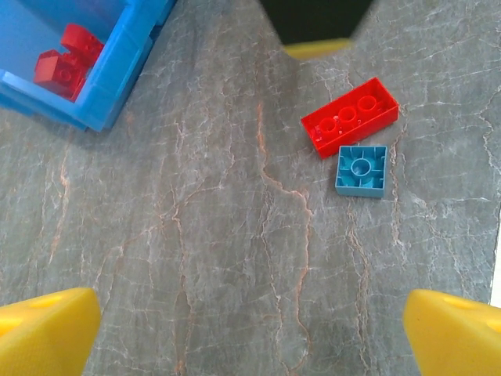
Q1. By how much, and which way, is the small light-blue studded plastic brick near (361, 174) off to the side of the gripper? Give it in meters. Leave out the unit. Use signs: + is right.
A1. 0.079

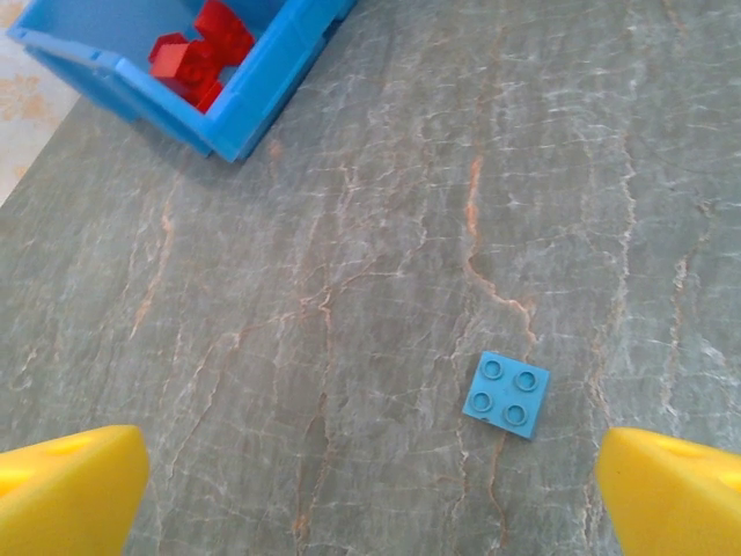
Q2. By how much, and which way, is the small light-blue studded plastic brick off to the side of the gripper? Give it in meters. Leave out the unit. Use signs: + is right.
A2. 0.064

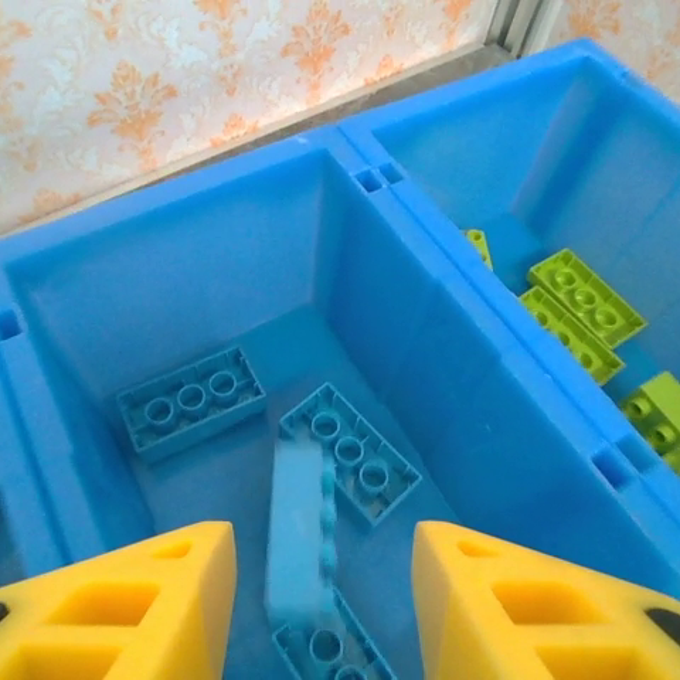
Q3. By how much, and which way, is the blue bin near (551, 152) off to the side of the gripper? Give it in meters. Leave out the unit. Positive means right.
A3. 0.130

